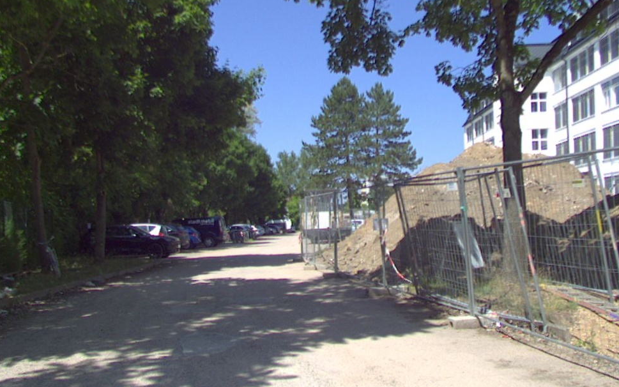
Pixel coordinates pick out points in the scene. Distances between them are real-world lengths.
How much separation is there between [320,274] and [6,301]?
7.63m

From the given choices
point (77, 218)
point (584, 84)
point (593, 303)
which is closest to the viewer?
point (593, 303)

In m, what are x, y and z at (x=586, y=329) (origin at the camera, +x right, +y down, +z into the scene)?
(3.17, 1.52, 7.25)

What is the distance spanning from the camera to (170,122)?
19655mm

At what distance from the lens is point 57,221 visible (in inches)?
1059

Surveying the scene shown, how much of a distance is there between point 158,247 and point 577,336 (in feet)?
74.8

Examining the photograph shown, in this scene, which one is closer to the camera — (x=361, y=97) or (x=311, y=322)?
(x=311, y=322)

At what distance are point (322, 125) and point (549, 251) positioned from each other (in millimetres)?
62158

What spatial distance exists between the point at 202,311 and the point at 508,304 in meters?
4.79

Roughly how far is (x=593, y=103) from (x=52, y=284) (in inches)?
2174

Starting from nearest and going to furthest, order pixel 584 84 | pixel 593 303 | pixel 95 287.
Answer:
pixel 593 303 → pixel 95 287 → pixel 584 84

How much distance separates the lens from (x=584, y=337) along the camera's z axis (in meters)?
7.09

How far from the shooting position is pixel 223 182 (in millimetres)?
57232

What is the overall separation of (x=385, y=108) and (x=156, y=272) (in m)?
53.6

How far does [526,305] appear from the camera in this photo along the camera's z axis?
841 cm

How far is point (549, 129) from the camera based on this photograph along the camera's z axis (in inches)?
2715

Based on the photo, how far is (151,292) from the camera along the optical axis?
1335cm

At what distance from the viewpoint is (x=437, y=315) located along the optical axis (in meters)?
8.99

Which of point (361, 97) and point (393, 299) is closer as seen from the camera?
point (393, 299)

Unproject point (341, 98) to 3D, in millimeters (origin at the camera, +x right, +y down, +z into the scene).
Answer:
(3648, -10568, 73316)

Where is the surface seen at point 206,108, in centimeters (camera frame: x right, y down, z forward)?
(-328, -259, 2033)

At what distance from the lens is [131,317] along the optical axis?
9.77m

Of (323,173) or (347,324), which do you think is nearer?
(347,324)
